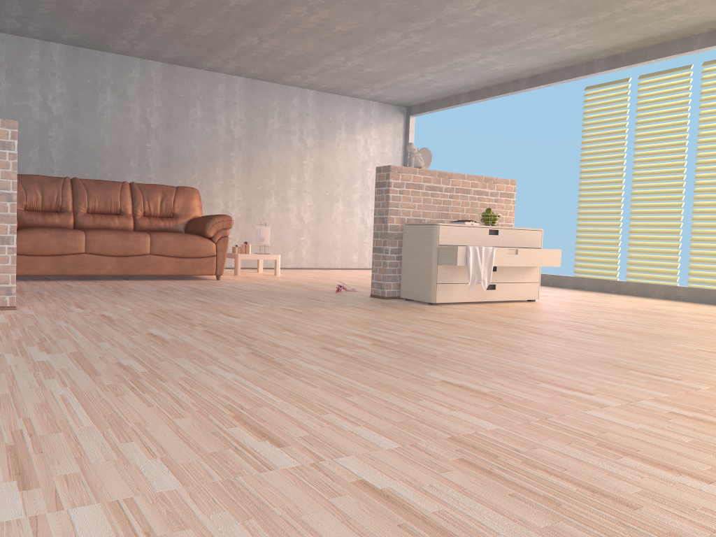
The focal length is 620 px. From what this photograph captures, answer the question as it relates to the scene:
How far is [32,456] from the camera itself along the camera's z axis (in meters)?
1.30

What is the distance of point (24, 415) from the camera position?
1.58m

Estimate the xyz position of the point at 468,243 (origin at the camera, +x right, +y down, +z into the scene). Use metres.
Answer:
(0.85, -0.19, 4.74)

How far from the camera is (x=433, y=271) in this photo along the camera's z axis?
15.0 feet

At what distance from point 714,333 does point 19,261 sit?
17.0 feet

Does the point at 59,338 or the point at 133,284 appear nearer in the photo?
the point at 59,338

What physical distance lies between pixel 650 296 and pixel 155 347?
16.9 feet

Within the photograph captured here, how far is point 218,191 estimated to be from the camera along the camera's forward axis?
7885mm

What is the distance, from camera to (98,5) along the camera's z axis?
5.59 m

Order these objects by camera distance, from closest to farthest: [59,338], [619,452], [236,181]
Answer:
[619,452] → [59,338] → [236,181]

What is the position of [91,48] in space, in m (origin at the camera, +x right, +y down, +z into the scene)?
(-2.99, -2.46, 6.94)

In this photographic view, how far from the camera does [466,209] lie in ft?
17.4

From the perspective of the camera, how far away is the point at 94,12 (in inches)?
227

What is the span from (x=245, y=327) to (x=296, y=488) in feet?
6.70

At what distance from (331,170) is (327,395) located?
7096 millimetres

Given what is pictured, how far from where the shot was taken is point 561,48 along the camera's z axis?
6283 mm

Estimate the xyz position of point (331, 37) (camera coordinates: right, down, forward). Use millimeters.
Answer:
(-263, -2317, 6218)

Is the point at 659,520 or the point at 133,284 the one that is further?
the point at 133,284

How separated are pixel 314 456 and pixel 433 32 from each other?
5.37 metres

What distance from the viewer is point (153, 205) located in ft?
21.1

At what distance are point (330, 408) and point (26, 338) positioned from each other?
160cm

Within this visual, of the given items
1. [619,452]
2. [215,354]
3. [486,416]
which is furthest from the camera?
[215,354]
